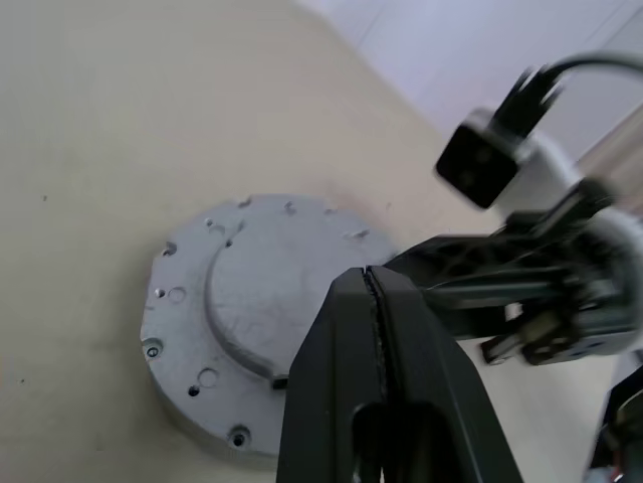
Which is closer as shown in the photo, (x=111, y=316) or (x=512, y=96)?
(x=111, y=316)

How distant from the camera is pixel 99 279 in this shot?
5.77 inches

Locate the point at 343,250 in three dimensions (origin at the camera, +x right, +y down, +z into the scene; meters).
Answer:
(0.008, 0.001, 0.161)

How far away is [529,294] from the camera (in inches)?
5.31

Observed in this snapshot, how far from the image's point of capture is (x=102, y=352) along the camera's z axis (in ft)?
0.428

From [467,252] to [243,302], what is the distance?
3.08 inches

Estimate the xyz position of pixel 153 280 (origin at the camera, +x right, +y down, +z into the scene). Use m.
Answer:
(-0.058, 0.011, 0.135)

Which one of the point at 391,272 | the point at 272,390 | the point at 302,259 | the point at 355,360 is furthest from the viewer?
the point at 302,259

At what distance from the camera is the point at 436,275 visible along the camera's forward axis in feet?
0.422

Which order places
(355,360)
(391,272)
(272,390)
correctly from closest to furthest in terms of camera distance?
(355,360) → (391,272) → (272,390)

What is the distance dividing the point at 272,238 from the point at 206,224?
27mm

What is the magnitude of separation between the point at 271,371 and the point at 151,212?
0.337 ft

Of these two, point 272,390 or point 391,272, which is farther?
point 272,390

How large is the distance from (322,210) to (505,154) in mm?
89

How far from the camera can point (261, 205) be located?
171 mm

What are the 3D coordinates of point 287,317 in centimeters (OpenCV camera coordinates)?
(-1.2, 2.4, 13.4)

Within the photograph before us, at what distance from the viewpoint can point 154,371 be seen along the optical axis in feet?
0.383

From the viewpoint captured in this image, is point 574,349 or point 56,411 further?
point 574,349

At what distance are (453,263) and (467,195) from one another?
85mm

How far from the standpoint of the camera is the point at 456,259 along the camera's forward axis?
0.435 ft

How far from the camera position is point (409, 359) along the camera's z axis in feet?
0.199

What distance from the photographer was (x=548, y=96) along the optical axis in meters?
0.175

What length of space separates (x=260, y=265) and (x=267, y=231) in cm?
1.8
